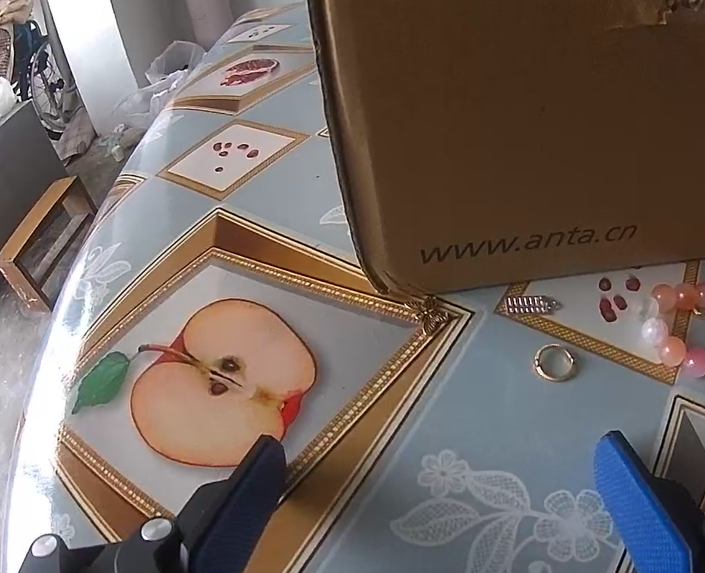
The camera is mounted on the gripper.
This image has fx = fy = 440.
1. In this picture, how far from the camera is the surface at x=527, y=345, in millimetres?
133mm.
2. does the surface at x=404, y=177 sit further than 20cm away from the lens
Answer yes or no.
No.
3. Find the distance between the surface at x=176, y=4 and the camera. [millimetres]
1602mm.
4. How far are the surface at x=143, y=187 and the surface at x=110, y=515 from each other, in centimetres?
18.5cm.
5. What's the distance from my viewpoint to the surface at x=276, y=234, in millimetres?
189mm.
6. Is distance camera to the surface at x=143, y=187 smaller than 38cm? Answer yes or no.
Yes.
